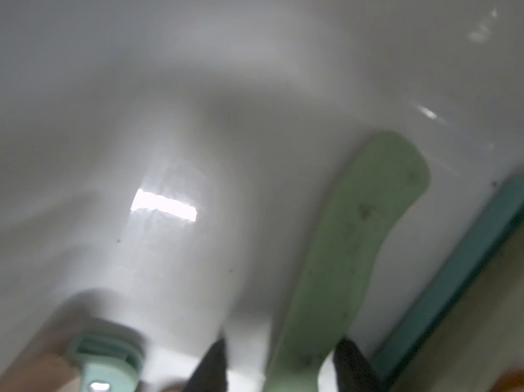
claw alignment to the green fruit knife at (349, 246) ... right by 16 millimeters and up by 42 millimeters
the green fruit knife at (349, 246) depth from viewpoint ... 77 millimeters
